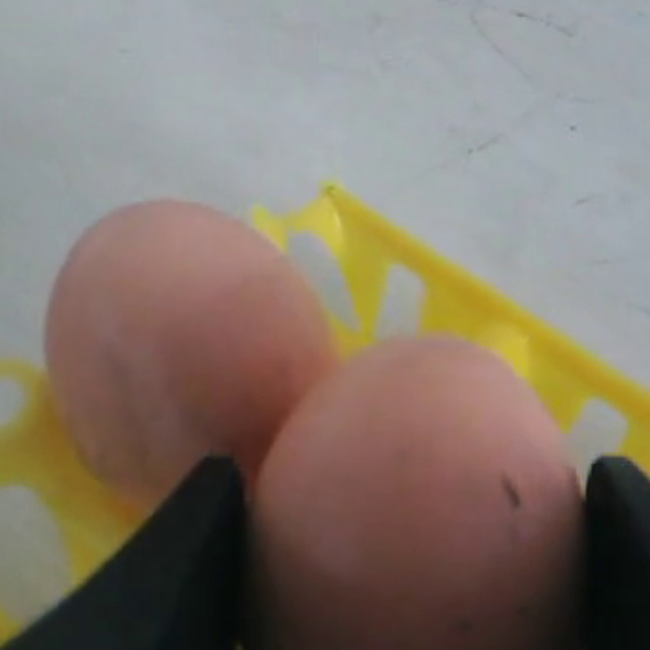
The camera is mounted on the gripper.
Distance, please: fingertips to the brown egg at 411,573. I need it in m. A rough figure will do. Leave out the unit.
0.03
